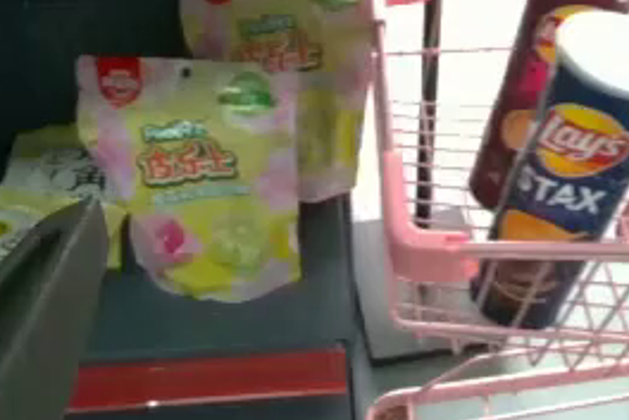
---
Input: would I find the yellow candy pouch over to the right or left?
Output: Left.
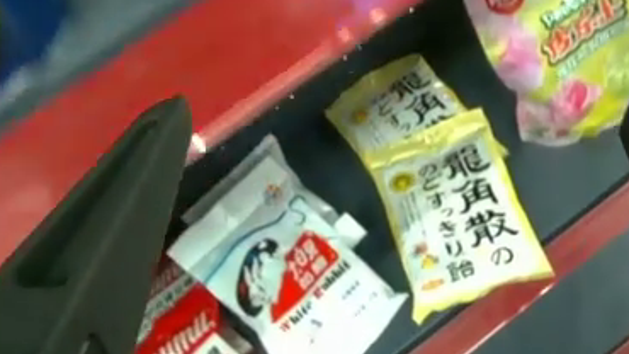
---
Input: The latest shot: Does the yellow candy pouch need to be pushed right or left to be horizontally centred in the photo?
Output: Left.
